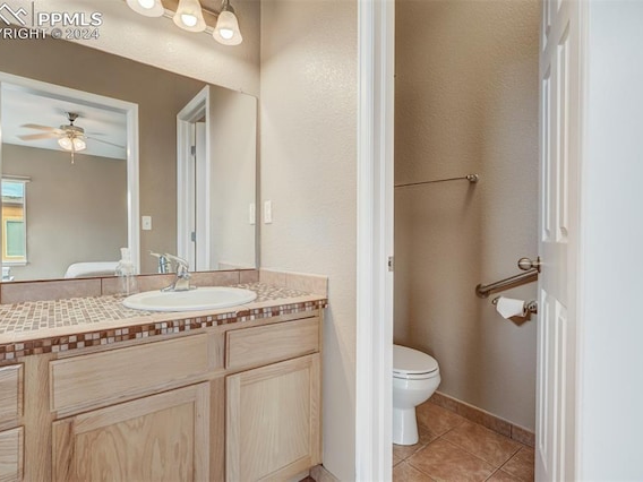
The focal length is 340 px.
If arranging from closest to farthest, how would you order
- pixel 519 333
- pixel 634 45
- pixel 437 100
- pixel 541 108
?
pixel 634 45, pixel 541 108, pixel 519 333, pixel 437 100

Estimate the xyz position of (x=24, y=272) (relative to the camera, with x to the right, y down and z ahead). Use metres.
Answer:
(-1.08, 0.11, 1.24)

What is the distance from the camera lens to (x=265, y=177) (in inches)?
69.0

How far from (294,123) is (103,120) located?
2.61 ft

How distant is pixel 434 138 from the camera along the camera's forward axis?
204cm

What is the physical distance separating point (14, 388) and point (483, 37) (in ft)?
7.74

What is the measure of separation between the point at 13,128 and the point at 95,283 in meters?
0.62

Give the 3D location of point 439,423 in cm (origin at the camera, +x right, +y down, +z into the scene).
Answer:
(65, 101, 188)

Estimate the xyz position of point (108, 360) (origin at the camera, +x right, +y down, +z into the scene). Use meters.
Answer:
(-0.58, 0.32, 0.93)

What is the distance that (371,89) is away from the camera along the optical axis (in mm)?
1224

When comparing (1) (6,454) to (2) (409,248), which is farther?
(2) (409,248)

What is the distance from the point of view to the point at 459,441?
1.70 m

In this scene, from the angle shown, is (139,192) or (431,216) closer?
(139,192)

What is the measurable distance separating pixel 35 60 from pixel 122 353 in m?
1.15

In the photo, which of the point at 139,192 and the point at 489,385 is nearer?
the point at 139,192

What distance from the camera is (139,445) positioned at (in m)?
1.00

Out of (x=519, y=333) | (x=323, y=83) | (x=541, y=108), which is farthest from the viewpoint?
(x=519, y=333)

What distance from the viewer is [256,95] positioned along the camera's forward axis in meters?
1.80

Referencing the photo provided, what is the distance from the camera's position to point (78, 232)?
1.34 metres

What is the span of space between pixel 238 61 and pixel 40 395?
1589 mm

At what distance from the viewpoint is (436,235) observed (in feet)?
6.76

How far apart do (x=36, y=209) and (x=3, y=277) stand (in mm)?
261

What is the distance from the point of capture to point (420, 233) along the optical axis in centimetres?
214
